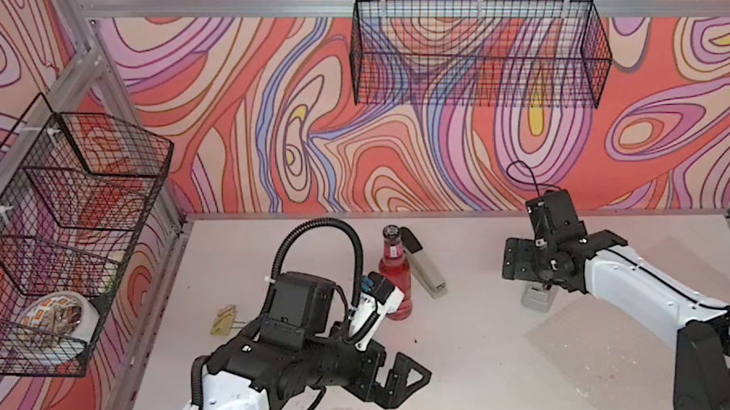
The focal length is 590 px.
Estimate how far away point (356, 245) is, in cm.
67.0
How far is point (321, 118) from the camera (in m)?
1.091
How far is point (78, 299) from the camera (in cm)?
72.9
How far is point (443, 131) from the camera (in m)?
1.126
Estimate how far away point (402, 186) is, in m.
1.214
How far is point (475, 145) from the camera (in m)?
1.149
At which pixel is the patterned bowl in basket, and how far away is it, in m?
(59, 324), 0.732 m
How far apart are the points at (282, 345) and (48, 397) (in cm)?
48.4
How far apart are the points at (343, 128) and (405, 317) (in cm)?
37.3
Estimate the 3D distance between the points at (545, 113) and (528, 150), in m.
0.089
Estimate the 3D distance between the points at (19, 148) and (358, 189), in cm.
58.6
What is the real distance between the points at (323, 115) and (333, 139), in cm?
5.3
